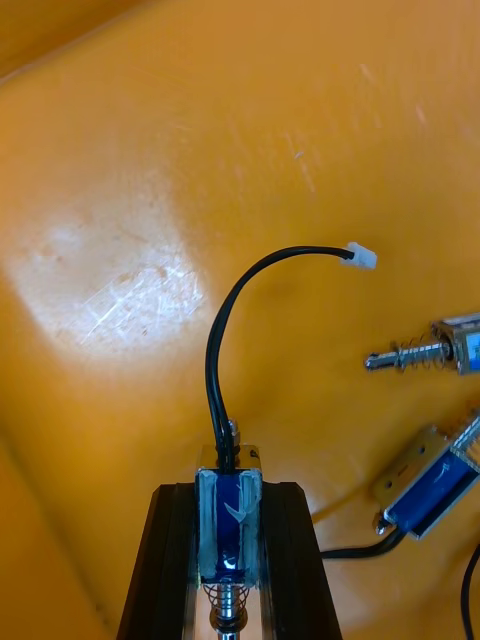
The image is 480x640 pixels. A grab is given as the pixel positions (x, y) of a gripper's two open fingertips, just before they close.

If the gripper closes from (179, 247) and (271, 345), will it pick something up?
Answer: Yes

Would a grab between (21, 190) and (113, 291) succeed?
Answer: No

